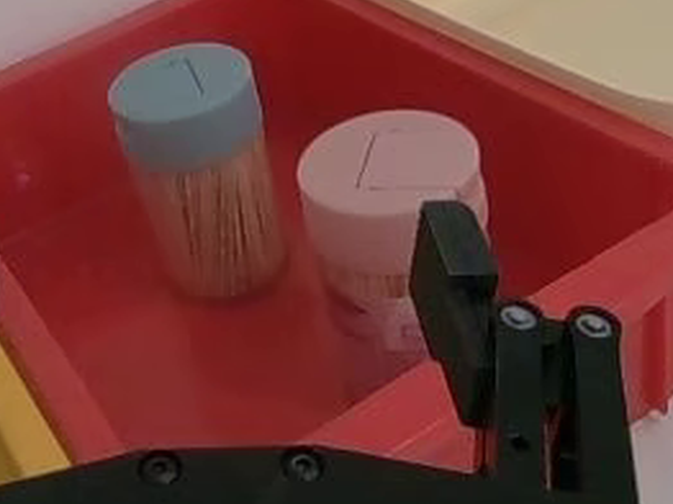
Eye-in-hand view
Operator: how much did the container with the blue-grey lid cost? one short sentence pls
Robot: I can't tell its price from the photo.
Operator: Point 394,284 is how far from the camera? Round it.
Robot: 0.28 metres
Operator: Guess how far the red bin located at 666,266 is from the lens. Round it.
Robot: 0.27 metres
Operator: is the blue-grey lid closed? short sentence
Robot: Yes, the blue-grey lid looks closed.
Operator: For this photo, is point 214,186 or point 62,29 closer to the camera?
Robot: point 214,186
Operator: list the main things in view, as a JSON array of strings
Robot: ["red bin", "clear container of thin wooden sticks with blue-grey lid", "clear container with pink lid", "black gripper"]
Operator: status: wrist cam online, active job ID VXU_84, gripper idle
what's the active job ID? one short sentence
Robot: The active job ID is VXU_84.
